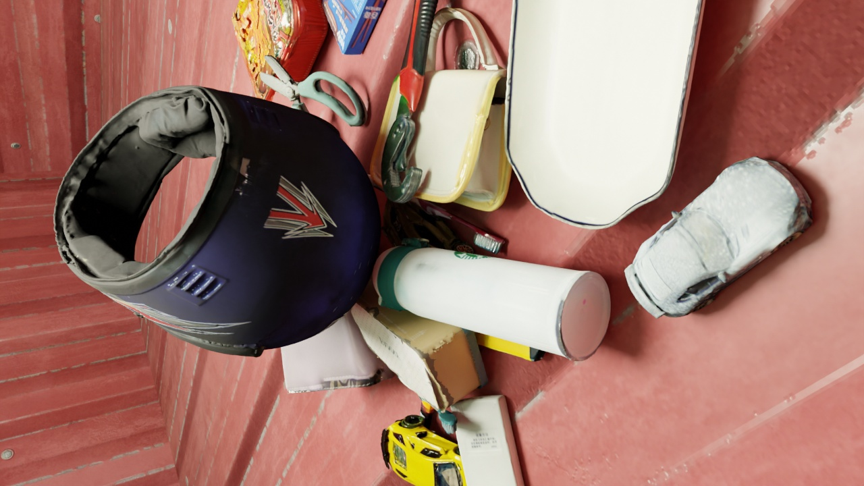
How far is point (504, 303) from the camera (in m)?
0.494
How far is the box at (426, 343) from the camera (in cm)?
63.7
